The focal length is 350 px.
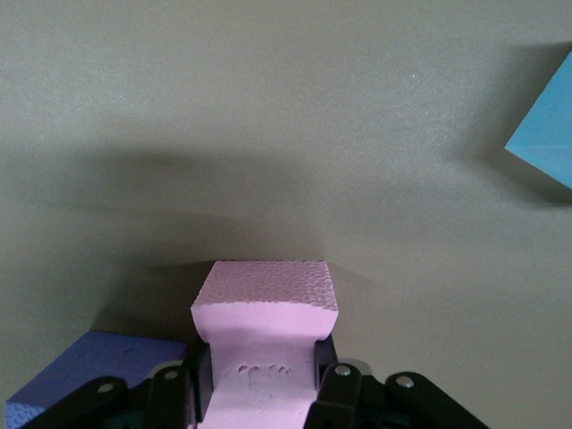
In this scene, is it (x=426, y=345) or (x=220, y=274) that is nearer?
(x=220, y=274)

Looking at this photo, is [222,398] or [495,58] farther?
[495,58]

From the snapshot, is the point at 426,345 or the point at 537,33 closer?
the point at 537,33

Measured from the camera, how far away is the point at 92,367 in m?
0.174

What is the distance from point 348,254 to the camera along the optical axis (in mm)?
191

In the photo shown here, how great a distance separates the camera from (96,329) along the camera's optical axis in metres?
0.205

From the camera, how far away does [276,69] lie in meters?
0.175

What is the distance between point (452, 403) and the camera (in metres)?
0.097

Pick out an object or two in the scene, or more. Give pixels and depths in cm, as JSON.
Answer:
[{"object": "gripped pale pink foam cube", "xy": [265, 308], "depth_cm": 13.2}]

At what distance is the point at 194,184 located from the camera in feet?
0.611

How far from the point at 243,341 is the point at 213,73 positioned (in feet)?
0.428

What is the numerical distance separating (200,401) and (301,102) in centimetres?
14.1

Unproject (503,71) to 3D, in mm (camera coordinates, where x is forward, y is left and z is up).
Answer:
(170, -107, 71)

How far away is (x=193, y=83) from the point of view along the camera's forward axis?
17.7 centimetres

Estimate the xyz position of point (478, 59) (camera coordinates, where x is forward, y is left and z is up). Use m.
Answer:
(0.170, -0.094, 0.078)

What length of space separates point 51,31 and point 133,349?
17.3 centimetres

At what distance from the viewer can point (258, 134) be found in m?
0.180

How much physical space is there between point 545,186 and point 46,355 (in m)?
0.302
